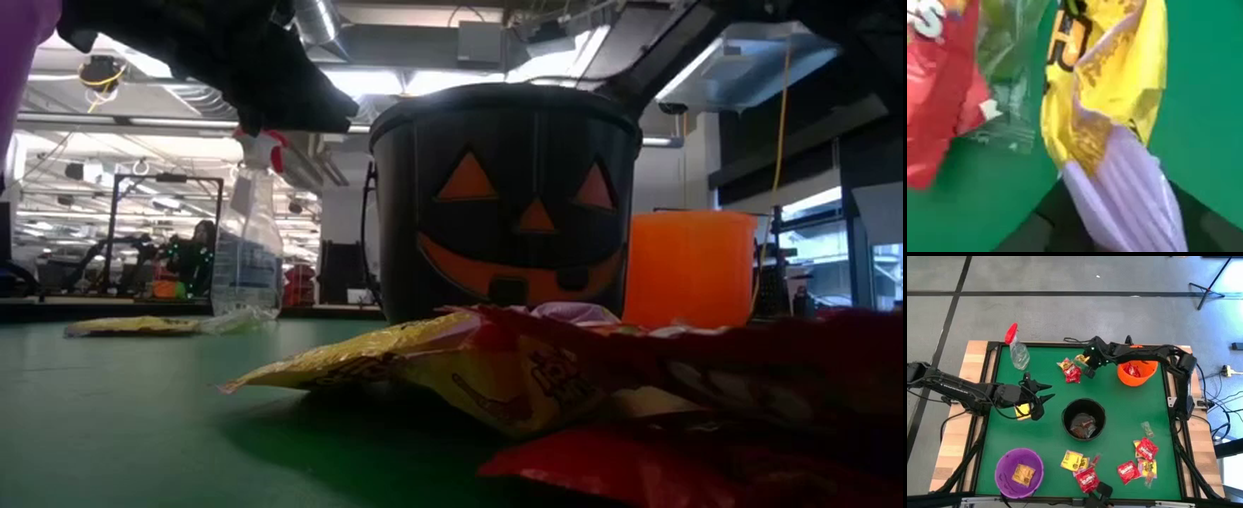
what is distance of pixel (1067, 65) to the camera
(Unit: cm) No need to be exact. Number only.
8

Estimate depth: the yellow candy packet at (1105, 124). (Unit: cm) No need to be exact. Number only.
7

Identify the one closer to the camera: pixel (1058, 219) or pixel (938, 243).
pixel (1058, 219)

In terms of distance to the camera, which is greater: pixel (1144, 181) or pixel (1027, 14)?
pixel (1027, 14)

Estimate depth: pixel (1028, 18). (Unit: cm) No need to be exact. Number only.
14

